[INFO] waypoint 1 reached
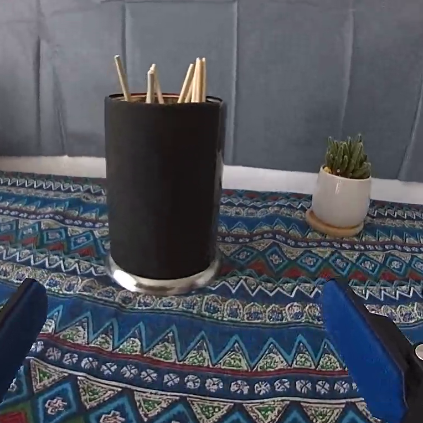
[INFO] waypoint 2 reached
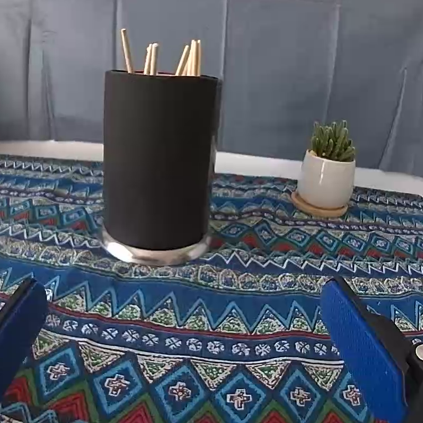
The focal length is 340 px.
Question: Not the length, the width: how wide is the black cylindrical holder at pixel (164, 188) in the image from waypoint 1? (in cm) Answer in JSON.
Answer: {"answer_cm": 9.7}

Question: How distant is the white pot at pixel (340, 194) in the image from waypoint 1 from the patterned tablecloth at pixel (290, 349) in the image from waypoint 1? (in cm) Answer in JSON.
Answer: {"answer_cm": 22.6}

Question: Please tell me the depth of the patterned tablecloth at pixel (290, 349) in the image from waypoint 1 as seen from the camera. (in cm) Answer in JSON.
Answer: {"answer_cm": 22.1}

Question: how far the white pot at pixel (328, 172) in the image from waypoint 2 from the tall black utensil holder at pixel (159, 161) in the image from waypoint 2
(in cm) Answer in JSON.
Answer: {"answer_cm": 23.9}

